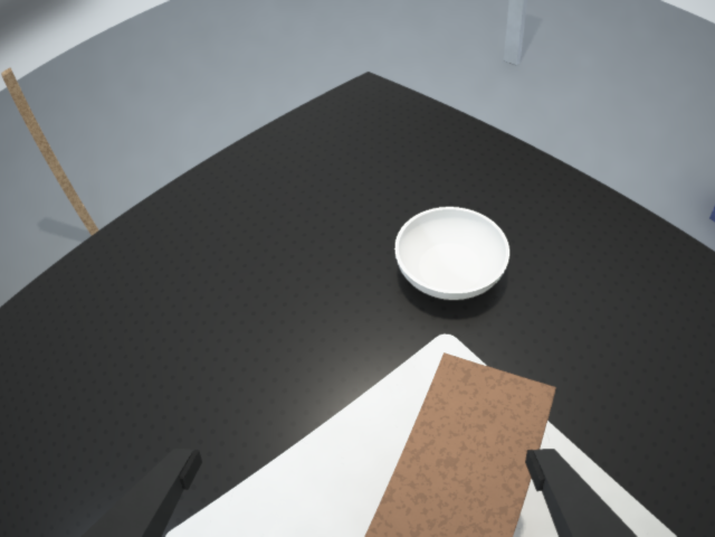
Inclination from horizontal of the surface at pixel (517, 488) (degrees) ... 0
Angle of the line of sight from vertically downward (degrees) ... 40
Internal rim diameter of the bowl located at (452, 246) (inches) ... 5
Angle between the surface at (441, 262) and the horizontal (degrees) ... 0
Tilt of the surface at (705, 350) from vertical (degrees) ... 90
